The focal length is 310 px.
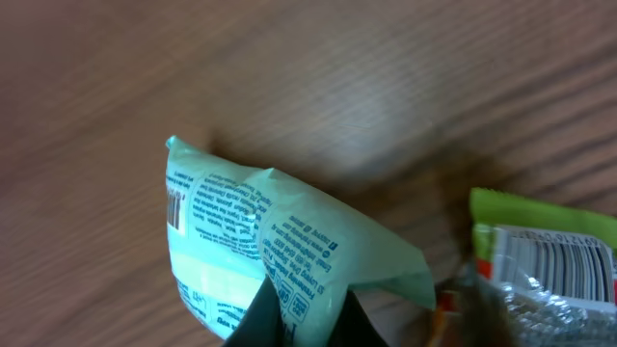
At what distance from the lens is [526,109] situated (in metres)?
0.131

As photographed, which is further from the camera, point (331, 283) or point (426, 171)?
point (426, 171)

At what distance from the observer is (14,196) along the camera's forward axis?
21.5 cm

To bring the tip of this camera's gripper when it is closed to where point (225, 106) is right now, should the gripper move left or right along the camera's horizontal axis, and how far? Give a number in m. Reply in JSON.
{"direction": "left", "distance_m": 0.043}

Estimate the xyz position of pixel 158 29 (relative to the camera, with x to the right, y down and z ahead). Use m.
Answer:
(-0.084, -0.082, 0.177)

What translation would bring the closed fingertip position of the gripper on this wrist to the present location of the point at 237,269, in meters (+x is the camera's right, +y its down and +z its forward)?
(-0.022, -0.003, 0.007)

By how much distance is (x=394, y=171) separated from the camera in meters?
0.147

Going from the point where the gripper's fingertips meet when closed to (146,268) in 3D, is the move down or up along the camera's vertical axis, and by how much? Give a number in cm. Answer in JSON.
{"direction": "down", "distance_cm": 2.3}

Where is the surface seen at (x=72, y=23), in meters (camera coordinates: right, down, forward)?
(-0.146, -0.093, 0.194)

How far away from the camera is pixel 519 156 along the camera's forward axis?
5.22 inches

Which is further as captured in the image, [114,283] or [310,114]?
[114,283]

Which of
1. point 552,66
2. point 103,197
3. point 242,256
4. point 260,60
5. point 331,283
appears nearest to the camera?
point 331,283

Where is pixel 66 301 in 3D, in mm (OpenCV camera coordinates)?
(-160, 86, 207)

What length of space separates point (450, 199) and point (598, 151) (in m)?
0.059

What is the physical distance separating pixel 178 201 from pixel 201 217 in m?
0.014

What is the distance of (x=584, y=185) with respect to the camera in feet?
0.416

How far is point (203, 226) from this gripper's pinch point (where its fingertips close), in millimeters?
41

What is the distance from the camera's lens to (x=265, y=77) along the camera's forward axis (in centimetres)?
16.1

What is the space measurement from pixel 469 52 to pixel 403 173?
60 mm

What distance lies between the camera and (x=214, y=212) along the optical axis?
0.350ft

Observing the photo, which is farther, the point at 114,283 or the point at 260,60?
the point at 114,283

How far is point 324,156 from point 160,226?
10.6cm

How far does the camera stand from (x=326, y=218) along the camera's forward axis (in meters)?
0.089

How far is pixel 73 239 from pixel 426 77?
0.232 metres

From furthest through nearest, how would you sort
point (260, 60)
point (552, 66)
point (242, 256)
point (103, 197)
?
point (103, 197), point (260, 60), point (552, 66), point (242, 256)

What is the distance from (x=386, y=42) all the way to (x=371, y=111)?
32 millimetres

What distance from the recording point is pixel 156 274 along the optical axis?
186mm
